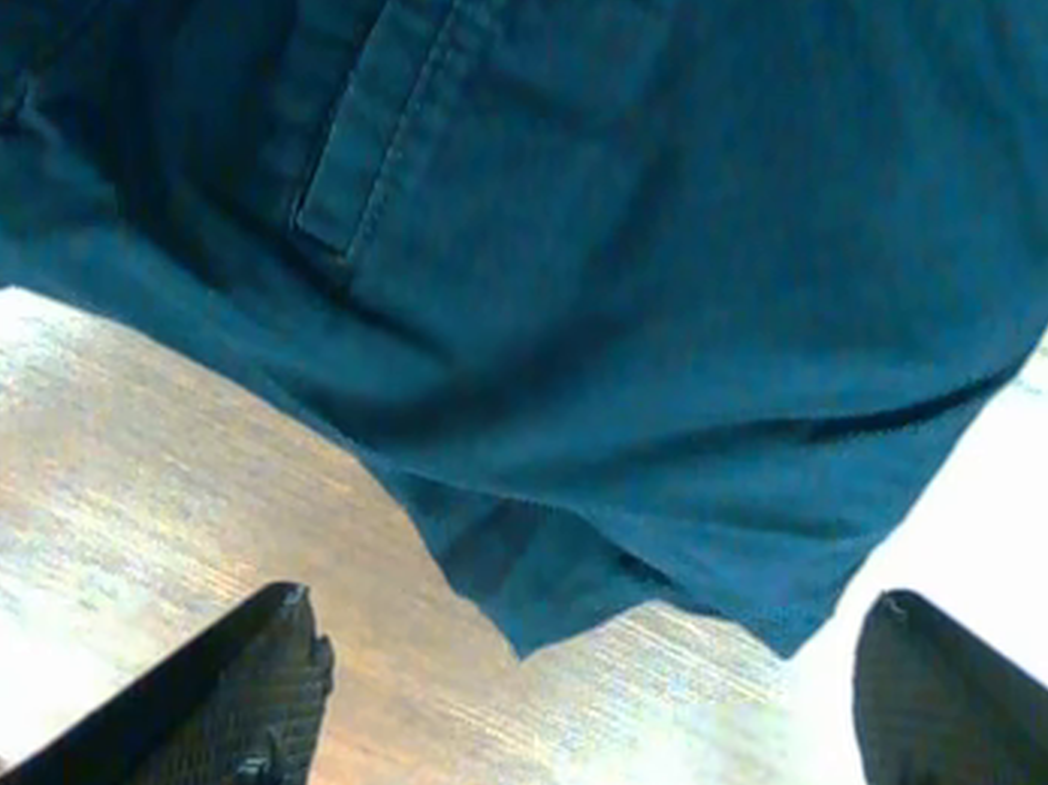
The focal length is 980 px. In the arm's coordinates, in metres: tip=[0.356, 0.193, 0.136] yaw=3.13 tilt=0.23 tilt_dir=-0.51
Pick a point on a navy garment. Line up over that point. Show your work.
Navy garment: pixel (557, 83)
Spot straight below the gripper: (686, 315)
Gap right in the image ≈ -0.025 m
Gap up in the image ≈ 0.041 m
Image right, in the arm's axes = (cos(yaw), sin(yaw)) = (cos(3.13), sin(3.13)) = (-1.000, 0.012)
Image up, in the arm's axes = (-sin(yaw), cos(yaw)) = (-0.012, -1.000)
Move = gap right × image right + gap up × image up = -0.025 × (-1.000, 0.012) + 0.041 × (-0.012, -1.000) = (0.025, -0.041) m
Target = tip + move = (0.356, 0.193) + (0.025, -0.041) = (0.381, 0.152) m
Distance to move = √(0.025² + (-0.041)²) = 0.048 m
Lined up before the move (within 0.02 m)? 0.048 ≥ 0.02, so no
